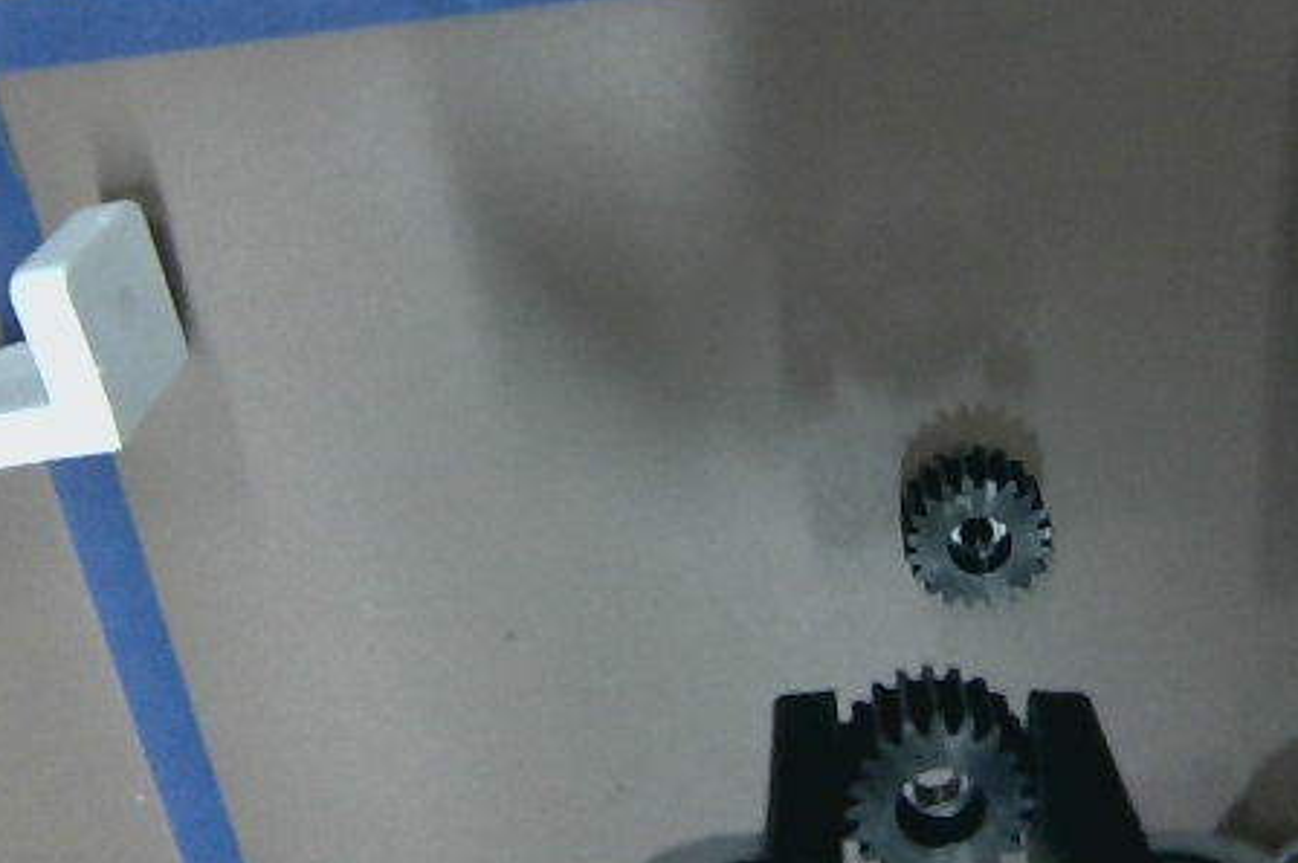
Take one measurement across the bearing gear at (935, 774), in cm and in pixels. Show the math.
Real span: about 1.7 cm
Endpoints: (856, 774), (1024, 774)
Span in the image = 1024 - 856 = 168 px
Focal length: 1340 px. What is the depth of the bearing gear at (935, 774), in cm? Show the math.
Distance from the camera = focal length * real span / span in the image = 1340 * 1.7 / 168 = 13.6 cm
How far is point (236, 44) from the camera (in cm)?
17.9
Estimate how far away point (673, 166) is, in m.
0.186
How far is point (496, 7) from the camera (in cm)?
17.8
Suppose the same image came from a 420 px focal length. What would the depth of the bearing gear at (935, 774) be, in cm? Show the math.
Distance from the camera = focal length * real span / span in the image = 420 * 1.7 / 168 = 4.2 cm
